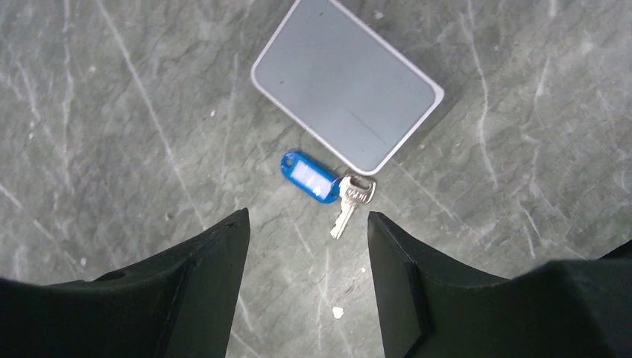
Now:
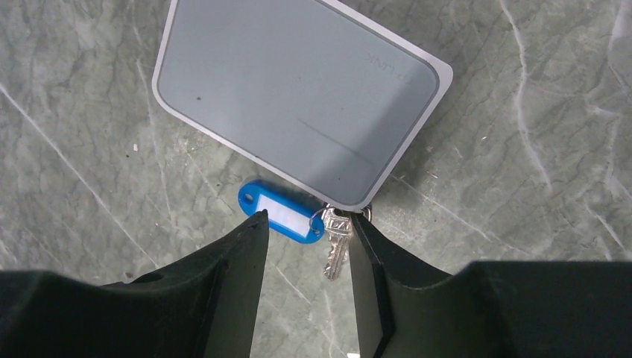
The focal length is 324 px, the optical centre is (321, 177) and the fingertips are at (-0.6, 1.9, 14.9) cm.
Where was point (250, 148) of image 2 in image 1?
[306, 121]
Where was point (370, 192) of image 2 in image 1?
[379, 164]
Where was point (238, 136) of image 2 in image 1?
[302, 111]
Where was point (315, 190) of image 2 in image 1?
[344, 156]
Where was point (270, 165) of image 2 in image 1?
[317, 135]
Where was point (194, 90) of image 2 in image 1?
[279, 76]
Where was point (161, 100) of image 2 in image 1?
[254, 79]
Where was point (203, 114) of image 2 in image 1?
[281, 93]
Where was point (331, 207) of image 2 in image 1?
[349, 176]
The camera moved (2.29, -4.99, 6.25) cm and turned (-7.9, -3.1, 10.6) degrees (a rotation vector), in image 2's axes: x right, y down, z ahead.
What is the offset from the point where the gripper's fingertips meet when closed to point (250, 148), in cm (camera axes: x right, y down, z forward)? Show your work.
In image 1: (306, 121)
Lens distortion: small
Corrected for the turn = (306, 121) rotated by (7.9, 3.1, -10.6) degrees = (309, 76)
Shift in y = 76 - 148 = -72 px
Pixels from centre = 76 - 177 = -101 px
Depth = (focal length × move down - pixels from centre × move ahead) / shift = (324 × (-4.99) - (-101) × 6.25) / (-72) = (-1616.76 - (-631.25)) / (-72) = -985.51 / (-72) = 13.7 cm
Right of the camera = (x - centre x) × depth / focal length = (250 - 321) × 13.7 / 324 = -3.0 cm
Down from the camera = (y - centre y) × depth / focal length = (148 - 177) × 13.7 / 324 = -1.2 cm
From the fingertips = (right, down, depth) - fingertips = (-3.0, -1.2, 13.7) - (-0.6, 1.9, 14.9) = (-2.4, -3.1, -1.2) cm
Between the fingers? no
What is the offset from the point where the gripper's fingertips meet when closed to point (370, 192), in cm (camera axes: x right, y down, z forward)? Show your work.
In image 1: (379, 164)
Lens distortion: small
Corrected for the turn = (379, 164) rotated by (7.9, 3.1, -10.6) degrees = (391, 106)
Shift in y = 106 - 192 = -86 px
Pixels from centre = 106 - 177 = -71 px
Depth = (focal length × move down - pixels from centre × move ahead) / shift = (324 × (-4.99) - (-71) × 6.25) / (-86) = (-1616.76 - (-443.75)) / (-86) = -1173.01 / (-86) = 13.6 cm
Right of the camera = (x - centre x) × depth / focal length = (370 - 321) × 13.6 / 324 = 2.1 cm
Down from the camera = (y - centre y) × depth / focal length = (192 - 177) × 13.6 / 324 = 0.6 cm
From the fingertips = (right, down, depth) - fingertips = (2.1, 0.6, 13.6) - (-0.6, 1.9, 14.9) = (2.7, -1.3, -1.3) cm
Between the fingers? maybe
